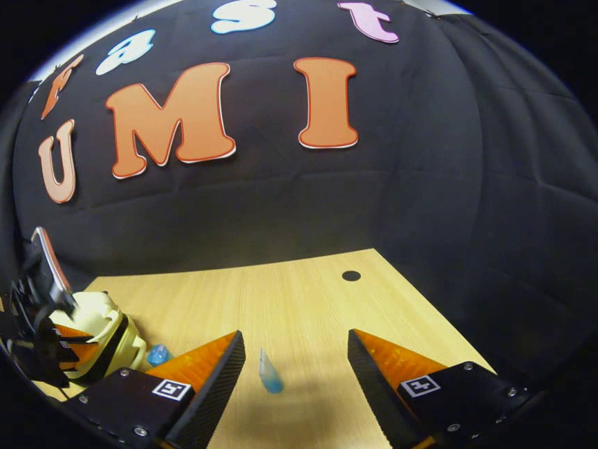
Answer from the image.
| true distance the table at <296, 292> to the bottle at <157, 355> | 37 cm. |
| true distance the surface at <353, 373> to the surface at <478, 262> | 59 cm. |
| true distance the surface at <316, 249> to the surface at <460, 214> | 52 cm. |
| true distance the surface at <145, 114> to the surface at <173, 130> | 10 cm. |
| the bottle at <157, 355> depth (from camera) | 21 cm. |
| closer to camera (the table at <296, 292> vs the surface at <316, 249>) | The table at <296, 292>. |
